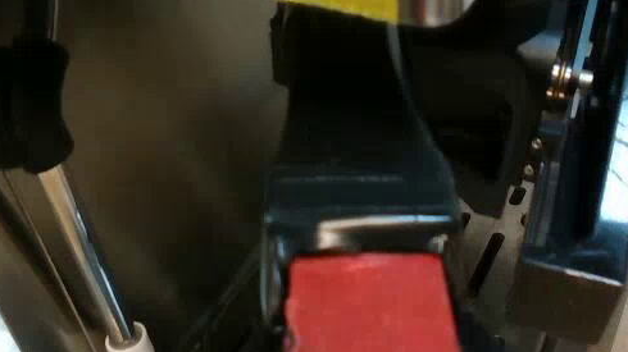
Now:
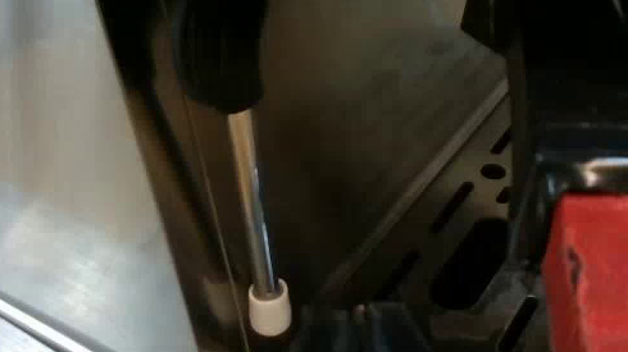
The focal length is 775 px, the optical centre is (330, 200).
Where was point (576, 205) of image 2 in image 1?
[306, 270]
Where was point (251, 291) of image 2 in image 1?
[107, 340]
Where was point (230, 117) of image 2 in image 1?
[41, 175]
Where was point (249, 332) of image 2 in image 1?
out of view
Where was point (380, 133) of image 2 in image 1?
[244, 161]
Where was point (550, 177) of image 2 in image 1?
[280, 240]
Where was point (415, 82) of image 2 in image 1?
[281, 105]
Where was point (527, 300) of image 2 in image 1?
hidden
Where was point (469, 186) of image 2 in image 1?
hidden
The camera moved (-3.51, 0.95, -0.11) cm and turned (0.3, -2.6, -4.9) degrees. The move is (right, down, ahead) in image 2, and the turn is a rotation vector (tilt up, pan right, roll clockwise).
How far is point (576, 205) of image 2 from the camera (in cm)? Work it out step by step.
Match in image 1: (306, 270)
Lens distortion: small
With the camera's turn undone = (306, 270) rotated by (-0.3, 2.6, 4.9) degrees = (335, 273)
Disparity in x = 335 - 576 = -241 px
Pixels from centre = 335 - 330 = 5 px
Depth = (focal length × move right - pixels from centre × move ahead) / disparity = (775 × (-3.51) - 5 × (-0.11)) / (-241) = (-2720.25 - (-0.55)) / (-241) = -2719.7 / (-241) = 11.3 cm
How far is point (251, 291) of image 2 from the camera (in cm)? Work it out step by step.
Match in image 1: (107, 340)
Lens distortion: small
With the camera's turn undone = (107, 340) rotated by (-0.3, 2.6, 4.9) degrees = (133, 325)
Disparity in x = 133 - 251 = -118 px
Pixels from centre = 133 - 330 = -197 px
Depth = (focal length × move right - pixels from centre × move ahead) / disparity = (775 × (-3.51) - (-197) × (-0.11)) / (-118) = (-2720.25 - 21.67) / (-118) = -2741.92 / (-118) = 23.2 cm
